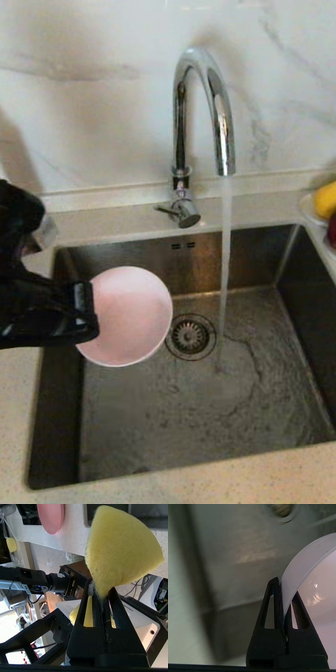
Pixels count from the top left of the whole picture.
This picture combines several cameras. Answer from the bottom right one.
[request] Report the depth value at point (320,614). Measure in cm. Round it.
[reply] 19 cm
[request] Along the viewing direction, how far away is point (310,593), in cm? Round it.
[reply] 17 cm
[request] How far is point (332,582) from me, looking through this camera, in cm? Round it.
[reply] 17 cm
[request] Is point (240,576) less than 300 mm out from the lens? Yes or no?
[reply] No
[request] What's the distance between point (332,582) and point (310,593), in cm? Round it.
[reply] 3 cm
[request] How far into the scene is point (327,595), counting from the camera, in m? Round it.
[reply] 0.18 m
